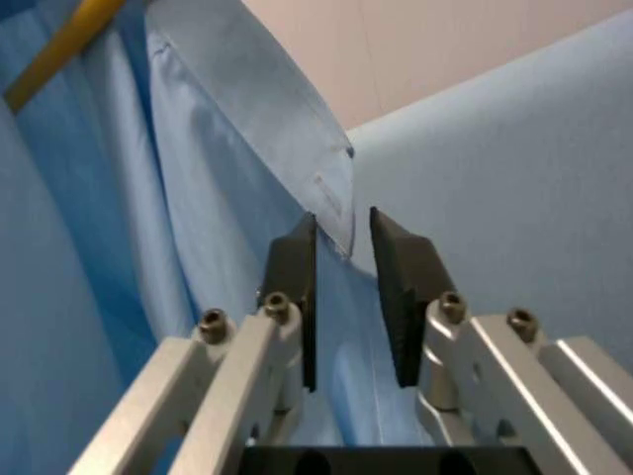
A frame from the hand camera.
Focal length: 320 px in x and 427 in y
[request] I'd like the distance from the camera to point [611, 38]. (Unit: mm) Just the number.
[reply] 331
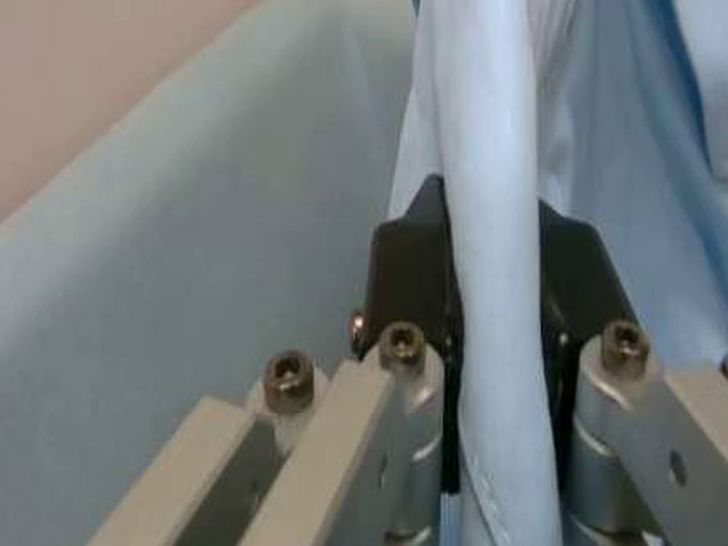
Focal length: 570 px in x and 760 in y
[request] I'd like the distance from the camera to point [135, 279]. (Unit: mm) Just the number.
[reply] 529
